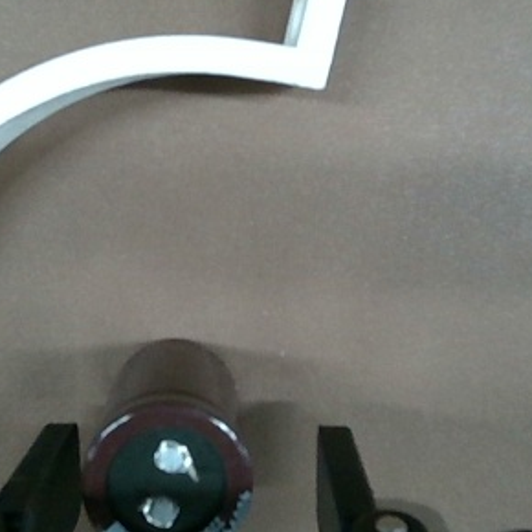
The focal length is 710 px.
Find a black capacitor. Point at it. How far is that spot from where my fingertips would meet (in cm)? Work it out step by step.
Where the fingertips would meet: pixel (195, 487), depth ≈ 16.4 cm
Black capacitor: pixel (167, 466), depth ≈ 11.8 cm
Ahead = object depth - fingertip depth = 11.8 - 16.4 = -4.6 cm
Right of the fingertips ≈ -0.2 cm
Down from the fingertips ≈ -2.1 cm
Distance = √(ahead² + right² + down²) = √((-4.6)² + (-0.2)² + (-2.1)²) = 5.1 cm
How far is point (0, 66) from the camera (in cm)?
15.5
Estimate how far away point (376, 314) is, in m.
0.164
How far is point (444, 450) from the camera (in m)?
0.167
